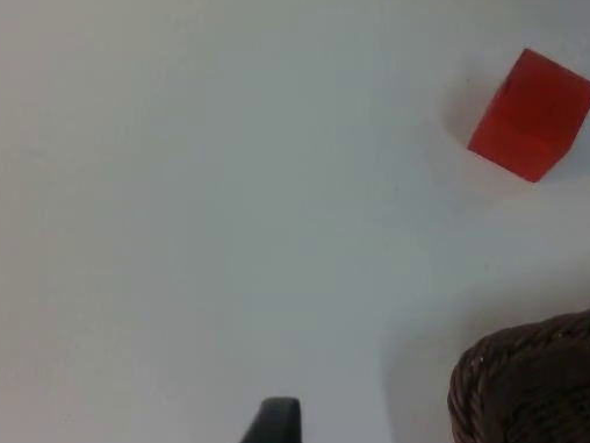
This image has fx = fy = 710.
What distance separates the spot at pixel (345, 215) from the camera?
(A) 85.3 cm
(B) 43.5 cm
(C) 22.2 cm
(B) 43.5 cm
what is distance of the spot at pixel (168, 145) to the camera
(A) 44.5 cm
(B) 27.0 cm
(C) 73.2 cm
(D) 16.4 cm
(A) 44.5 cm
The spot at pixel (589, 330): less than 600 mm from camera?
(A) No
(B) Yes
(B) Yes
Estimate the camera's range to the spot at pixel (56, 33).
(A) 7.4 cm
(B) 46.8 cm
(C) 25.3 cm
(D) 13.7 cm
(B) 46.8 cm
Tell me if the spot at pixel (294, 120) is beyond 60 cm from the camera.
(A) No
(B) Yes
(A) No
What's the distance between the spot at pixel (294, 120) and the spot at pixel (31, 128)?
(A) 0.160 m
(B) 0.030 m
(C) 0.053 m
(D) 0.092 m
(A) 0.160 m
